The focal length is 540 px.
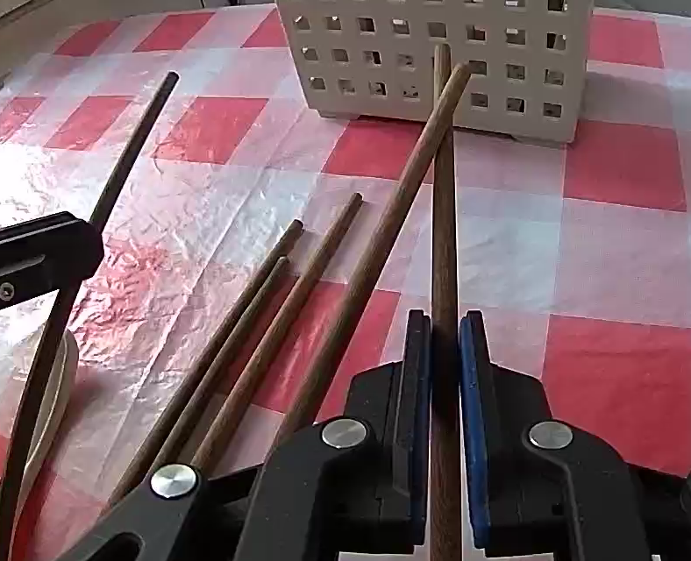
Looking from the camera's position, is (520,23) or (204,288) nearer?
(520,23)

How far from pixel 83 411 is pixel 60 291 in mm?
70

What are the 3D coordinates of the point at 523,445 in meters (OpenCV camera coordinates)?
(0.026, 0.026, 0.078)

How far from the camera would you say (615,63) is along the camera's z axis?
261 millimetres

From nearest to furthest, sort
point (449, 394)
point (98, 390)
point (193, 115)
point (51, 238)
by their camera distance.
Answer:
point (449, 394) < point (51, 238) < point (98, 390) < point (193, 115)

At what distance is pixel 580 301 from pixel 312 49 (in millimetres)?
169

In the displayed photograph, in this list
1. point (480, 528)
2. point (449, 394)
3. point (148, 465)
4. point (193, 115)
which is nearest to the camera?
point (480, 528)

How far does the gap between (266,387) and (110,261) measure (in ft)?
0.369

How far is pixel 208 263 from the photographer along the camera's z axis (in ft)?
0.773

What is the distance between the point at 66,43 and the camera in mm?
438

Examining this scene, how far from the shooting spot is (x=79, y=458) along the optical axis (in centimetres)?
19.1

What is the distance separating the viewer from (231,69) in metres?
0.333

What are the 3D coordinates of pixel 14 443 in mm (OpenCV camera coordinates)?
(-111, 57, 150)

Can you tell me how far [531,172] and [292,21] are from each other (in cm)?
13.2

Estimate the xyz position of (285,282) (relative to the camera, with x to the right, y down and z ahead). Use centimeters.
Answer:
(-2.4, 0.1, 22.0)

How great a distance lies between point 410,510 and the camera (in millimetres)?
73

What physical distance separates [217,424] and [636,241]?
0.173 metres

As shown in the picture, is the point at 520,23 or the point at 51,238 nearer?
the point at 51,238

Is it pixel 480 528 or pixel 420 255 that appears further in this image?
pixel 420 255

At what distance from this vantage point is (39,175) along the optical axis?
313mm

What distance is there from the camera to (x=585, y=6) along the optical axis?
6.58 inches

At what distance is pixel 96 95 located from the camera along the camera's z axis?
359 millimetres

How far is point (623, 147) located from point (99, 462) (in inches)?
10.40
